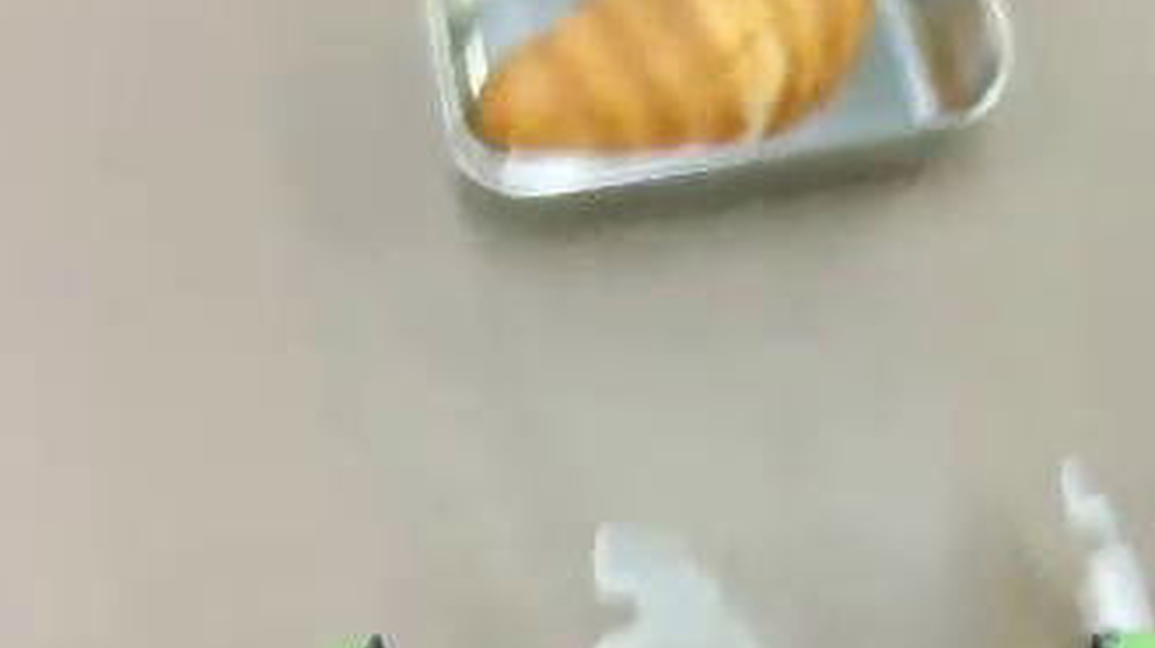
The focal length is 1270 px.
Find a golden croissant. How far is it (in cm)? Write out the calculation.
Position in the image: (694, 50)
Endpoints: (496, 70), (861, 33)
Size in pixels = sqrt((861 - 496)**2 + (70 - 33)**2) = 367 px
True size ~ 12.8 cm
Distance = focal length * true size / size in pixels = 1270 * 12.8 / 367 = 44.3 cm
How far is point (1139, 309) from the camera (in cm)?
43.2
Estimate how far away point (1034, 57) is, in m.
0.462
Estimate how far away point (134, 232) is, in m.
0.421
